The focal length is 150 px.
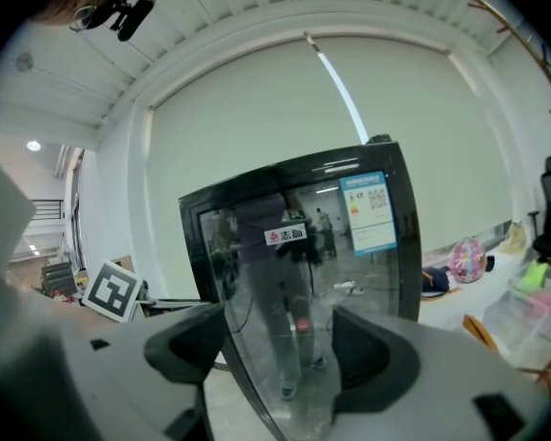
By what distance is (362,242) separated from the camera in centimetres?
18.2

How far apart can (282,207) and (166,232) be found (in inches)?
48.70

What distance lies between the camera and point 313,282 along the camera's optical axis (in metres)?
0.197

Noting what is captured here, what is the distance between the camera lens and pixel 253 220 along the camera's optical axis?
216 millimetres

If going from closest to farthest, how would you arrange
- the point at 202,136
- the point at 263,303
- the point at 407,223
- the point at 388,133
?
1. the point at 407,223
2. the point at 263,303
3. the point at 388,133
4. the point at 202,136

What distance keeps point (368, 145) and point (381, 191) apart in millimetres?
70

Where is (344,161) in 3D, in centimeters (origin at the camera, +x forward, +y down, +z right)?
(18.7, -8.3, 9.5)

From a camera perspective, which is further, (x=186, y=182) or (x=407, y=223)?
(x=186, y=182)

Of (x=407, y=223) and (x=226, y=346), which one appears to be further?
(x=226, y=346)

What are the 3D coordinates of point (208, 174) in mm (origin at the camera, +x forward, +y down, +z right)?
(951, -327, -461)

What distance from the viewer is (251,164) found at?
888mm

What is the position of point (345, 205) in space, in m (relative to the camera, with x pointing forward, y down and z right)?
(0.188, -0.022, 0.096)

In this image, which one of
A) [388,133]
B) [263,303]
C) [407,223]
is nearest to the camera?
[407,223]

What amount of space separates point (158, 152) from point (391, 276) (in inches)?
66.66

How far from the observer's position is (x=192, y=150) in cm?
98.9

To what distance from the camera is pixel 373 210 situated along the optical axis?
17.9cm

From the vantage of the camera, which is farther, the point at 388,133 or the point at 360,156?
the point at 388,133

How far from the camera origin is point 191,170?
38.78 inches

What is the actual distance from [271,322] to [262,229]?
15.9cm

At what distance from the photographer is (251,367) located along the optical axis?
8.47 inches

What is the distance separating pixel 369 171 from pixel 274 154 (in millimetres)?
768

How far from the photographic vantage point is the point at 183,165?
3.292ft

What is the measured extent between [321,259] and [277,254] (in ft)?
0.211
